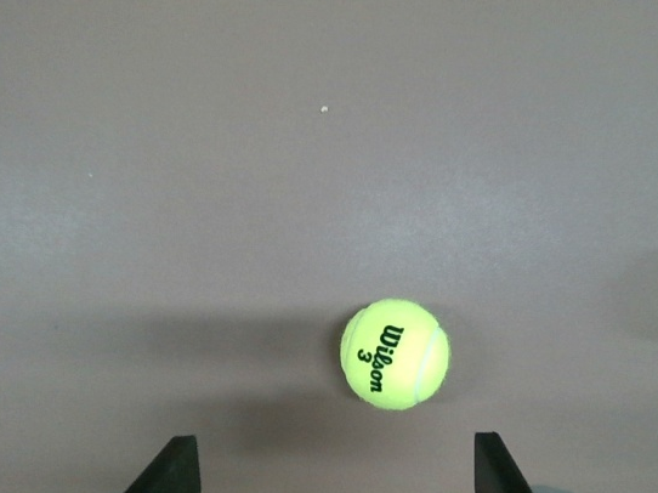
| left/right shift for the black logo | Right 0.7 in |
| tool tip to the ball at (393, 341) | 4.4 in |
| depth of the black logo | 10.7 in |
